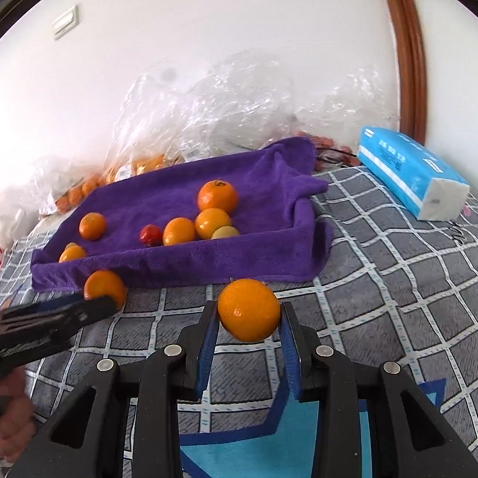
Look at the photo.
<question>Which direction in the image, down or up, should the blue tissue pack be moved toward the smooth orange at (249, 311)?</question>
<answer>down</answer>
<question>With the blue tissue pack as the reference, is the purple towel at (282, 243) to its left or right in the image?</question>
<answer>left</answer>
<question>In this wrist-camera image, is the purple towel at (282, 243) farther from the camera than the smooth orange at (249, 311) or closer to it?</question>
<answer>farther</answer>
<question>Hey, quick question: would the smooth orange at (249, 311) be too wide for the gripper if the fingers open to 2 centimetres?</question>
<answer>yes</answer>
